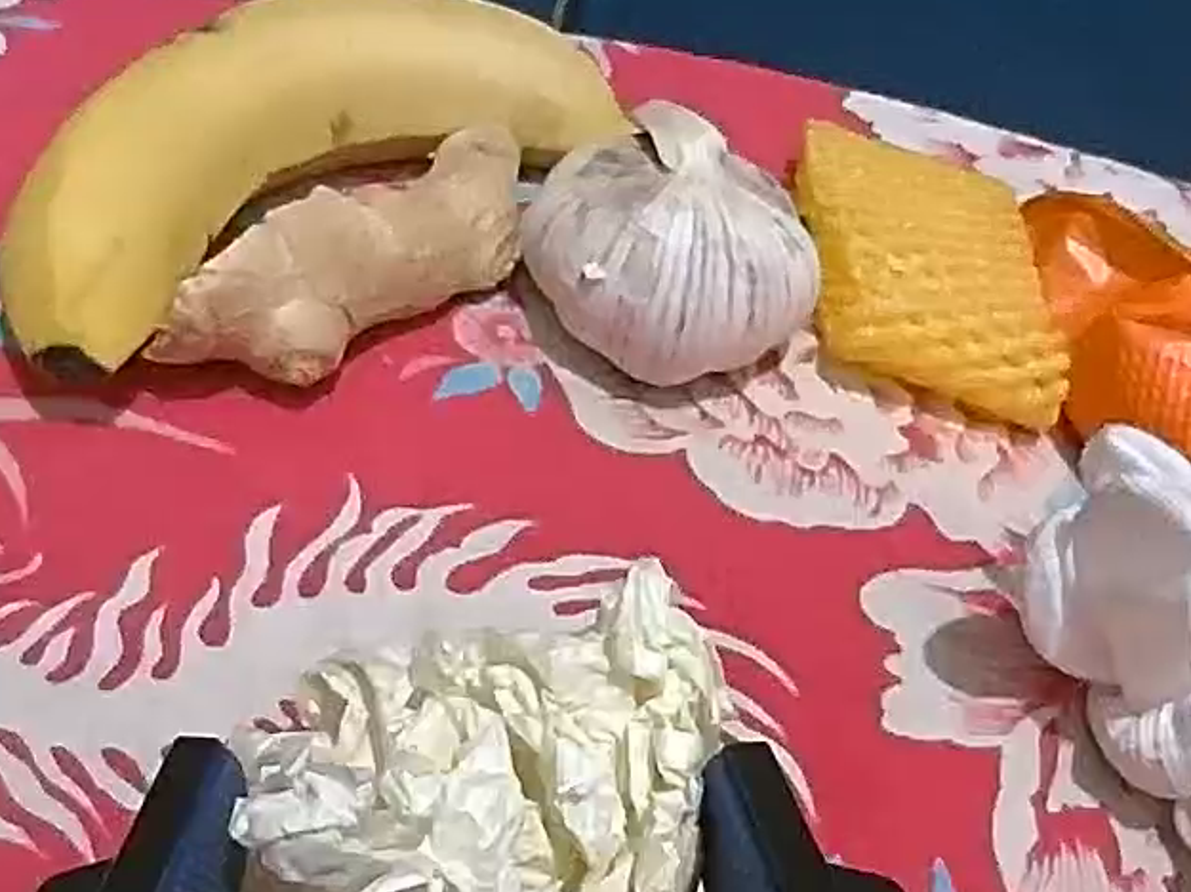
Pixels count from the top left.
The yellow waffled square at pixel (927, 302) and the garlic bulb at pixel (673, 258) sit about 6 cm from each other.
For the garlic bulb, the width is 5 cm.
